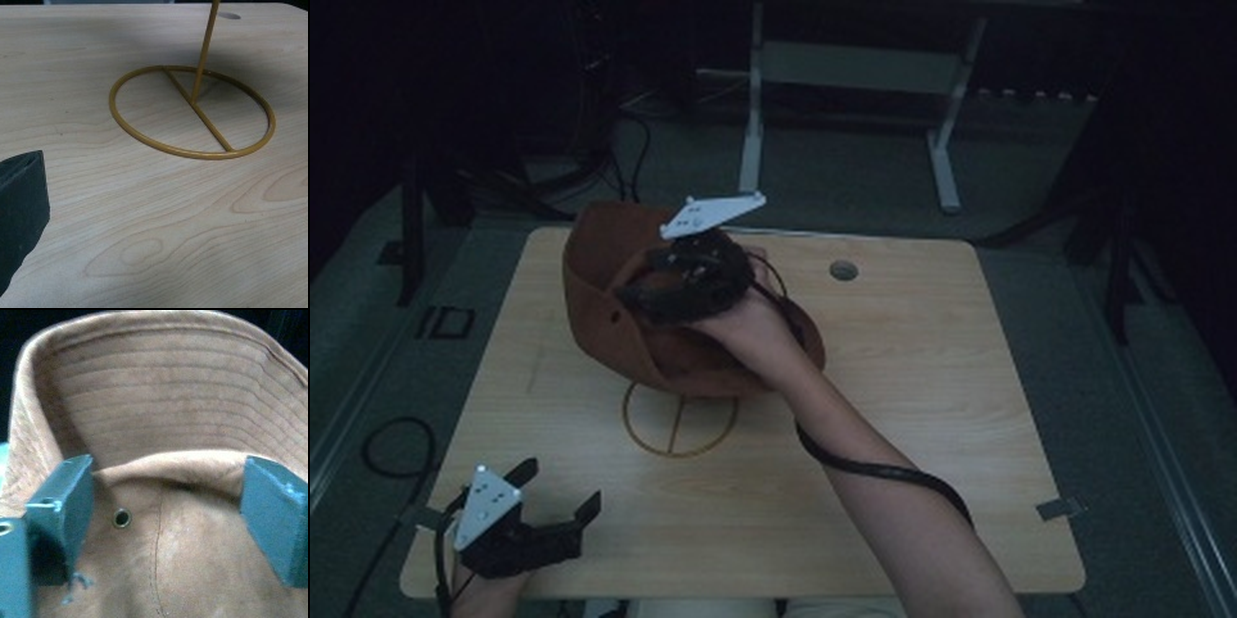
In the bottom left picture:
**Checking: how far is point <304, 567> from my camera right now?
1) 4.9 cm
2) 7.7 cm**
2

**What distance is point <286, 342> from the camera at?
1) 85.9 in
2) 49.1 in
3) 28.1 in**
2

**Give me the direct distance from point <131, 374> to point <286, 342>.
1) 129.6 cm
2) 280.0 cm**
1

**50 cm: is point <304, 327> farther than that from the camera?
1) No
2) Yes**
2

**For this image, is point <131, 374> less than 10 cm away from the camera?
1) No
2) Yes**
1

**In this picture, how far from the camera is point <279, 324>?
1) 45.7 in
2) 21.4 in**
1

